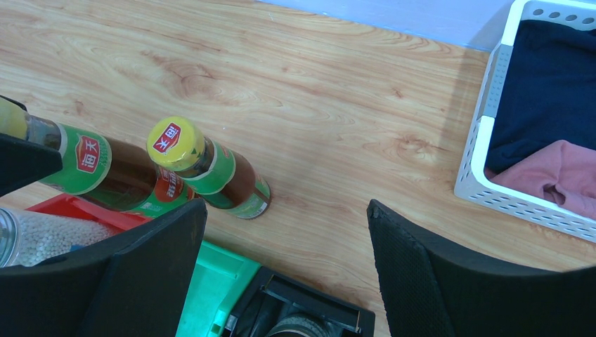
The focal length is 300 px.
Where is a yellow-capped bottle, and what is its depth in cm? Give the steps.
Pixel: (216, 171)
Edge pixels: (194, 189), (226, 147)
Apparent size = √((226 - 194)² + (189 - 147)²) = 53 px
Actual size ≈ 3.8 cm
Distance = focal length × actual size / apparent size = 300 × 3.8 / 53 = 21.5 cm
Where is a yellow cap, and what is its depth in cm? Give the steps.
Pixel: (174, 140)
Edge pixels: (156, 124), (194, 163)
Apparent size = √((194 - 156)² + (163 - 124)²) = 54 px
Actual size ≈ 3.3 cm
Distance = focal length × actual size / apparent size = 300 × 3.3 / 54 = 18.3 cm
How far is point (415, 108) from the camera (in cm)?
36.7
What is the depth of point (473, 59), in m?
0.376
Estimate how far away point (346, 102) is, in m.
0.380
